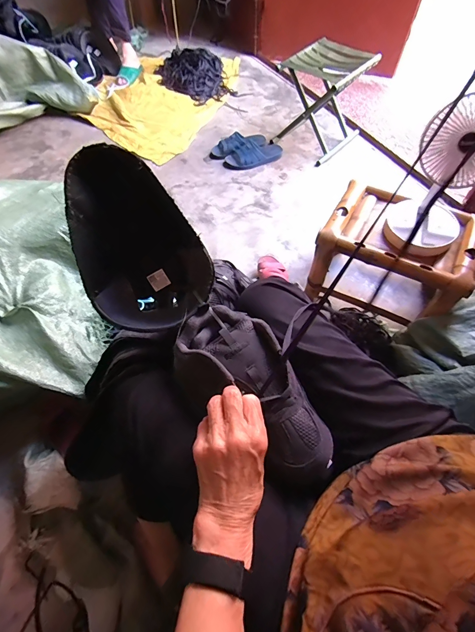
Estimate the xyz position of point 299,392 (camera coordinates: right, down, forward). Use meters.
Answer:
(0.080, 0.099, 0.409)

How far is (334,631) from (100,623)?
0.561 meters

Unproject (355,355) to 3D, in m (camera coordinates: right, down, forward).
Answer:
(0.158, 0.053, 0.427)

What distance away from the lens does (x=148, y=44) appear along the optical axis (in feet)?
6.793

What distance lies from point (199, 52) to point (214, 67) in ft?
0.337

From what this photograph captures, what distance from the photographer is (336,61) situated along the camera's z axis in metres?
1.234

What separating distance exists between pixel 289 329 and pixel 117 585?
0.612m

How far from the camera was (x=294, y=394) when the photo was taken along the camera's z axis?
1.282 ft

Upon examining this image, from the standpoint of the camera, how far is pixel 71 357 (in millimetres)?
698

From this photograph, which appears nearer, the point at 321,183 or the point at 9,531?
the point at 9,531

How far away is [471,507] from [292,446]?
0.168 meters

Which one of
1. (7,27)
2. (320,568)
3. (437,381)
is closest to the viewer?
(320,568)

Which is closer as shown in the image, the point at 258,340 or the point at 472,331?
the point at 258,340

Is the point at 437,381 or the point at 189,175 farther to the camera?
the point at 189,175

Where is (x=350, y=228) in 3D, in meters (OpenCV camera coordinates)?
(0.291, -0.226, 0.825)

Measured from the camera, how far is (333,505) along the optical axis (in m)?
0.334

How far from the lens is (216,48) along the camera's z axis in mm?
1966

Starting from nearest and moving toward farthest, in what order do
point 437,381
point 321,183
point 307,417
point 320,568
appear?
point 320,568
point 307,417
point 437,381
point 321,183

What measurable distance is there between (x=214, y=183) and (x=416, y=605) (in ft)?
4.373

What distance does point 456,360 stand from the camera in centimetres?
71.2

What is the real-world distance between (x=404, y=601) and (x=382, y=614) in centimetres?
2.1

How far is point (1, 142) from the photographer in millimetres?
1487

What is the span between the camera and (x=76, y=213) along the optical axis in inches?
14.71
